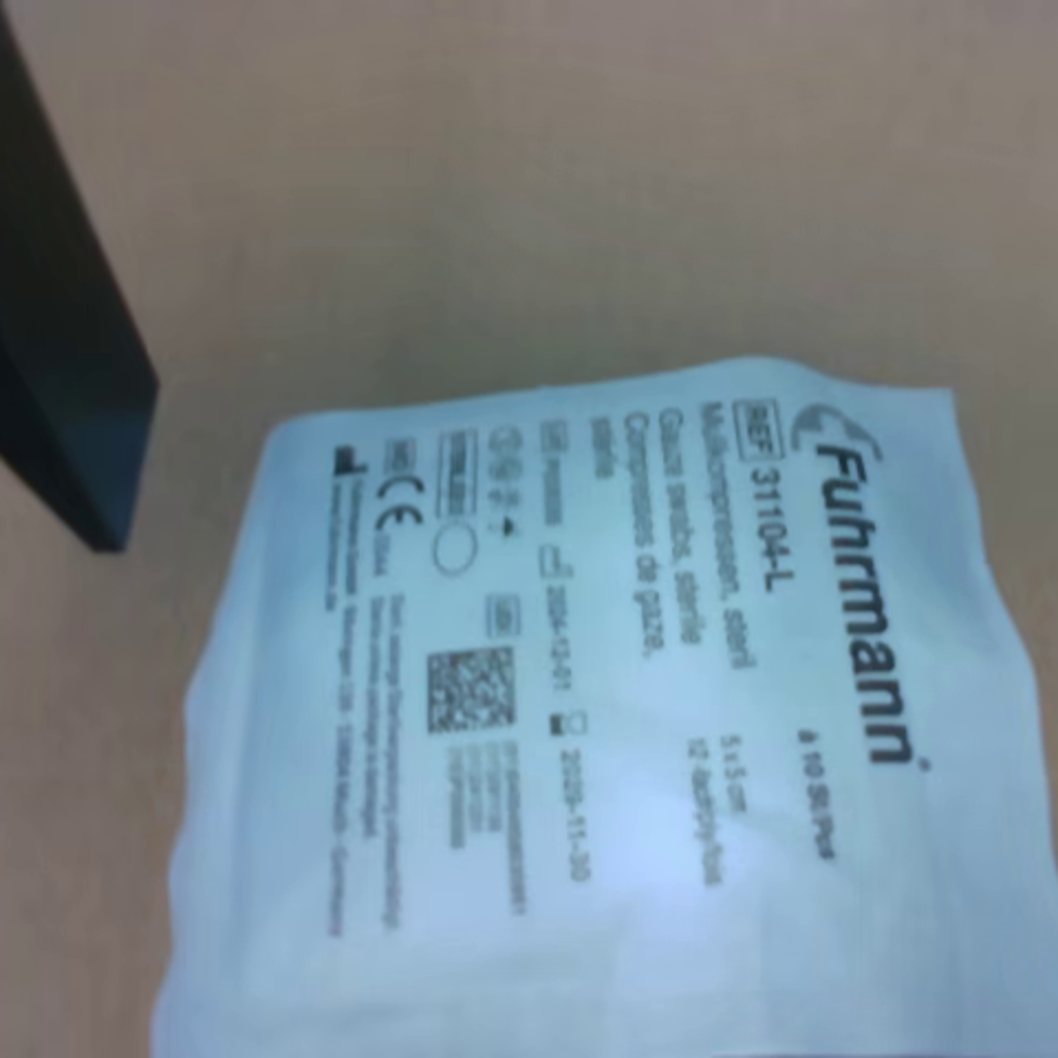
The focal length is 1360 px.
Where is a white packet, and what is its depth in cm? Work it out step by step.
Location: (618, 739)
Opposite edges: (188, 708), (1037, 708)
Size in pixels = 1037 − 188 = 849 px
Actual size ≈ 8.0 cm
Distance = focal length × actual size ÷ size in pixels = 1360 × 8.0 ÷ 849 = 12.8 cm
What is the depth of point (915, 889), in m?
0.112
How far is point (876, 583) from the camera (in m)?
0.127
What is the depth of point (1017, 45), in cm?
22.0
